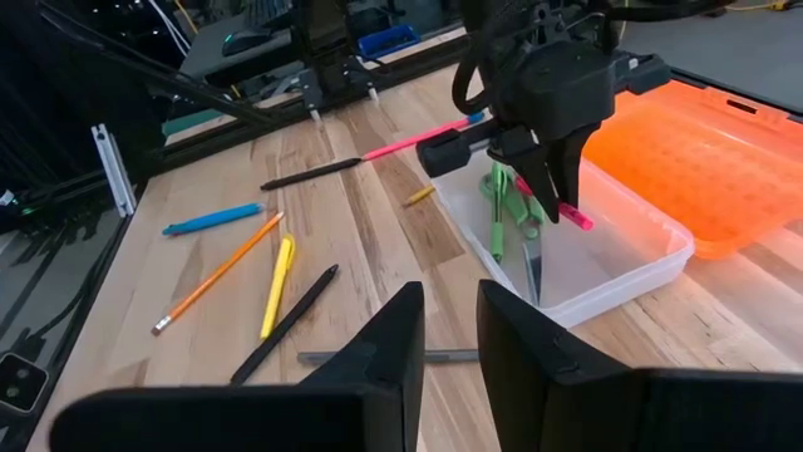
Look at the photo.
The separation between the fingertips and the yellow pen @ <289, 242> measures 36.0 cm.
Looking through the wrist camera, the vertical separation between the gripper's forward line and the black pen @ <305, 303> is 13.9 cm down.
Distance from the fingertips to the pink highlighter @ <570, 212>: 23.9 cm.
Moving straight along its axis, the tool tip reaches the level of the black pen @ <305, 303> after 22.6 cm.
For the fingers to line up with the black pen @ <305, 303>, the hand should shift 10.4 cm left.
